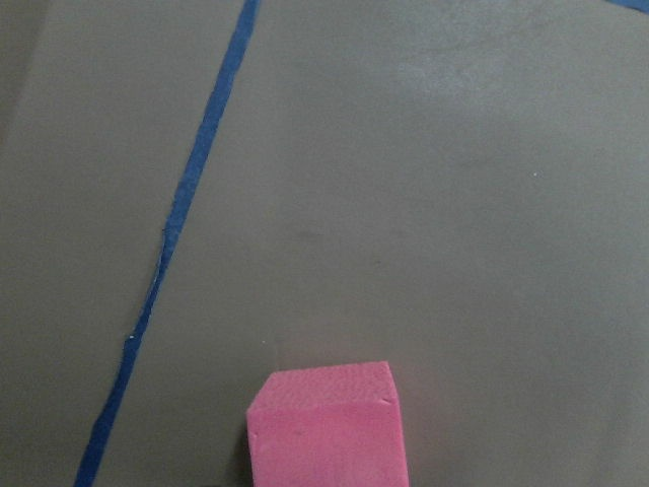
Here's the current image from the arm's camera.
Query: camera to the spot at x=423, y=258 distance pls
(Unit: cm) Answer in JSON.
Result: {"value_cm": 24.5}
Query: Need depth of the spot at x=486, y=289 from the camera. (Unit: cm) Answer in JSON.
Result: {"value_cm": 24.3}
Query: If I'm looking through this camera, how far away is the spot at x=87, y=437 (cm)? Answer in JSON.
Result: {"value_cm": 25.1}
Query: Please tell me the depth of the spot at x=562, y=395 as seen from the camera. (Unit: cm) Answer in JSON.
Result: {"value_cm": 23.9}
